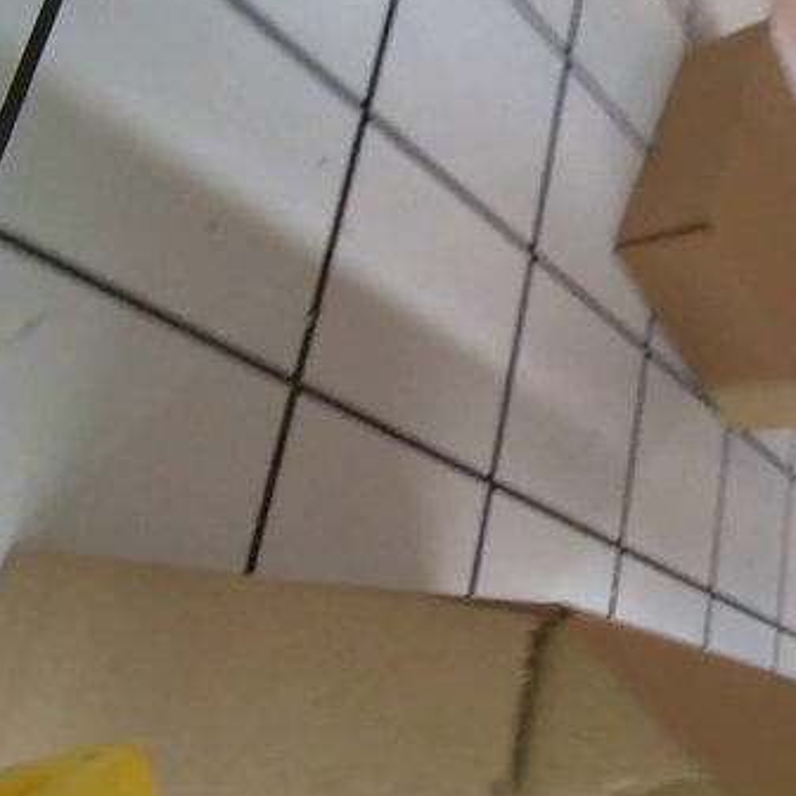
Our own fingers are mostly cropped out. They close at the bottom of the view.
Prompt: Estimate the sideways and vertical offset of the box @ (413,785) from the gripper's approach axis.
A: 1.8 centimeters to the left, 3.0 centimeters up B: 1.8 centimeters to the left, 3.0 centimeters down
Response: B

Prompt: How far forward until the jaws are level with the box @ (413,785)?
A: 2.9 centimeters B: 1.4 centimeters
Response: A

